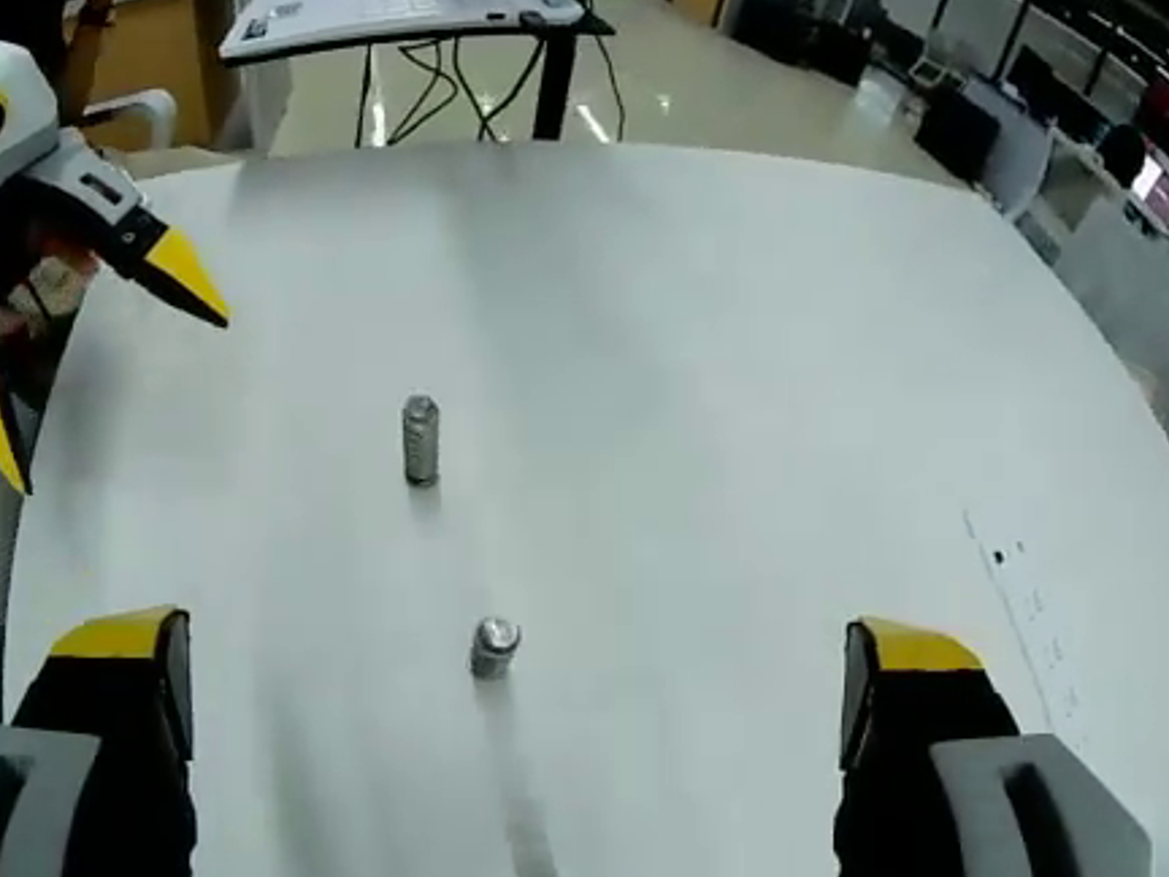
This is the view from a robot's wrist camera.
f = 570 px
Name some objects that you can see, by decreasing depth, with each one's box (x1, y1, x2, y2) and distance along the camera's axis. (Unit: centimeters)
silver metal cylinder: [403, 395, 441, 487]; 23.6 cm
silver metal cylinder: [471, 617, 520, 679]; 17.8 cm

